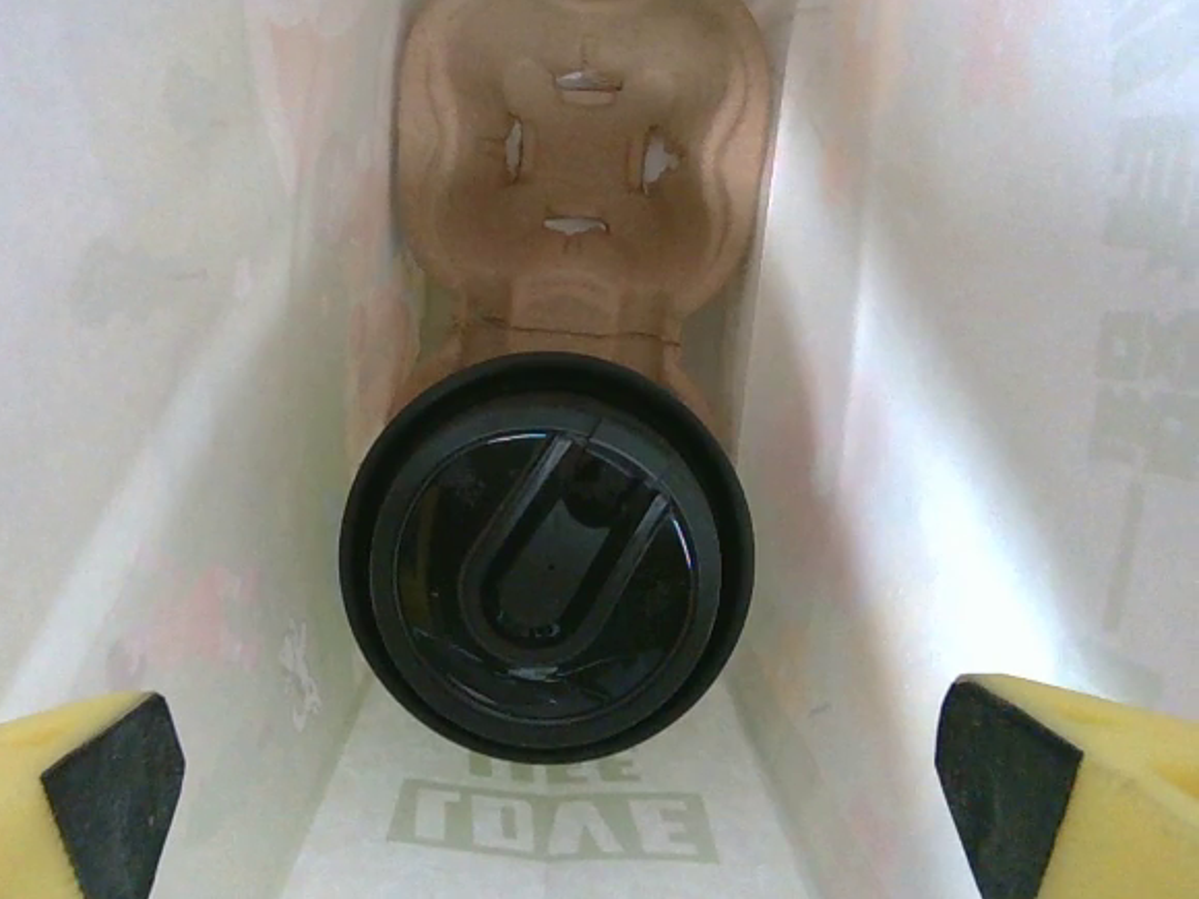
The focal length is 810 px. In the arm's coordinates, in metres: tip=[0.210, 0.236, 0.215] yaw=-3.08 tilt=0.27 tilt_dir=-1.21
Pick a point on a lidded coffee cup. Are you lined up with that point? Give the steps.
Lidded coffee cup: pixel (546, 542)
Going straight down, the gripper lands at: (582, 532)
Gap right in the image ≈ -0.007 m
Gap up in the image ≈ -0.003 m
Image right, in the arm's axes = (cos(yaw), sin(yaw)) = (cos(-3.08), sin(-3.08)) = (-0.998, -0.062)
Image up, in the arm's axes = (-sin(yaw), cos(yaw)) = (0.062, -0.998)
Move = gap right * image right + gap up * image up = -0.007 * (-0.998, -0.062) + (-0.003) * (0.062, -0.998) = (0.007, 0.003) m
New position = tip + move = (0.210, 0.236) + (0.007, 0.003) = (0.217, 0.239) m
Distance to move = sqrt(0.007^2 + 0.003^2) = 0.008 m
Lined up (within 0.02 m)? 0.008 < 0.02, so yes
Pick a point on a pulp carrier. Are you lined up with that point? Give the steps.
Pulp carrier: pixel (579, 158)
Going straight down, the gripper lands at: (582, 532)
Gap right in the image ≈ -0.005 m
Gap up in the image ≈ 0.086 m
Image right, in the arm's axes = (cos(yaw), sin(yaw)) = (cos(-3.08), sin(-3.08)) = (-0.998, -0.062)
Image up, in the arm's axes = (-sin(yaw), cos(yaw)) = (0.062, -0.998)
Move = gap right * image right + gap up * image up = -0.005 * (-0.998, -0.062) + 0.086 * (0.062, -0.998) = (0.010, -0.086) m
New position = tip + move = (0.210, 0.236) + (0.010, -0.086) = (0.220, 0.150) m
Distance to move = sqrt(0.010^2 + (-0.086)^2) = 0.087 m
Lined up (within 0.02 m)? 0.087 >= 0.02, so no
